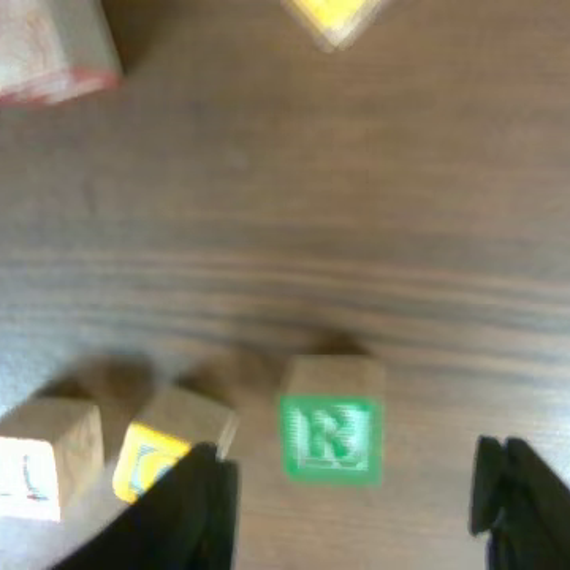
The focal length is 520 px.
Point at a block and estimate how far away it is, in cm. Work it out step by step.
Pixel: (37, 452)
Edges: (35, 399), (35, 518)
Span in the image = 518 − 399 = 119 px
Real span ≈ 4.2 cm
Depth = focal length × real span ÷ span in the image = 520 × 4.2 ÷ 119 = 18.4 cm
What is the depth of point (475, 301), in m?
0.176
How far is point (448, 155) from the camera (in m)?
0.164
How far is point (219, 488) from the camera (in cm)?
8.6
